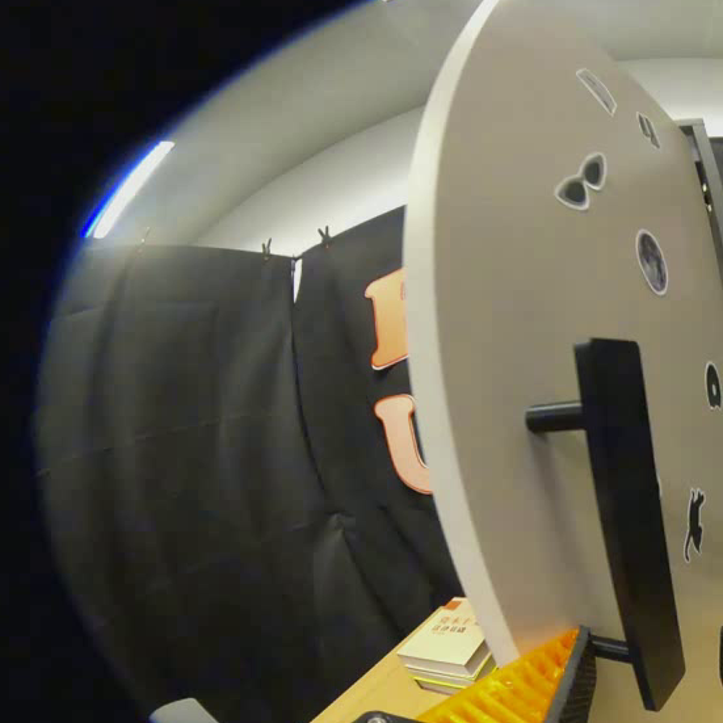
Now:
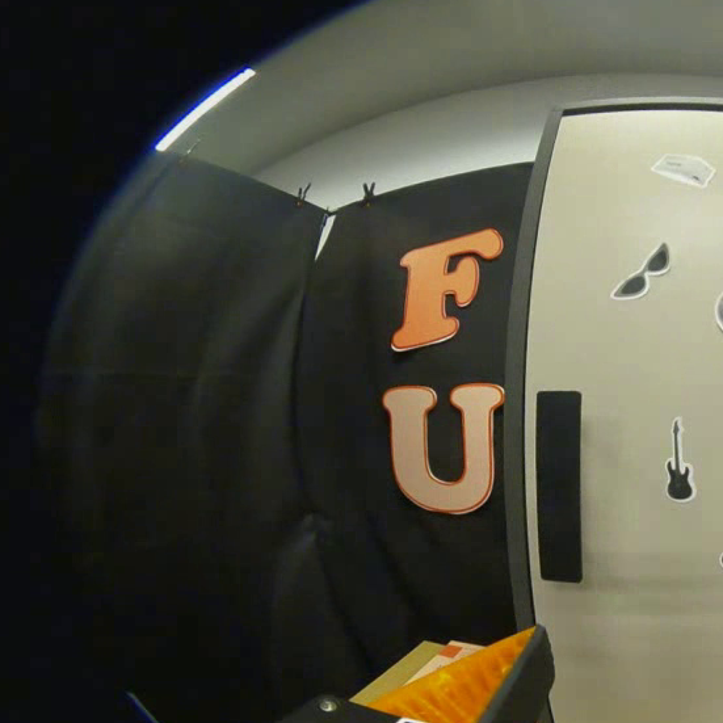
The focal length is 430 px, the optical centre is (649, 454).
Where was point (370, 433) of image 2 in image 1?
[370, 439]
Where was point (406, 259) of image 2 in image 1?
[369, 290]
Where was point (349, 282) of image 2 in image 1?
[327, 317]
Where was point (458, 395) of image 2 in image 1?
hidden
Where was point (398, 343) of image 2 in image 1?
[376, 362]
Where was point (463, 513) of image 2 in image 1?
hidden
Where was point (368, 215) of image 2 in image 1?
[329, 256]
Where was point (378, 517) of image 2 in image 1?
[390, 508]
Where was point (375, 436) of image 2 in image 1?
[375, 441]
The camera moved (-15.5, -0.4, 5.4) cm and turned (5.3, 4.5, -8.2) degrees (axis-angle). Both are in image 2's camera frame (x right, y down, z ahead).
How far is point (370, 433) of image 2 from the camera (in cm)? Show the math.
In image 1: (370, 439)
Lens distortion: too large to triangulate
Depth by eye: about 92.4 cm
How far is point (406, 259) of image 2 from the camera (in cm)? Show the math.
In image 1: (369, 290)
Lens distortion: too large to triangulate
Depth by eye: about 89.7 cm
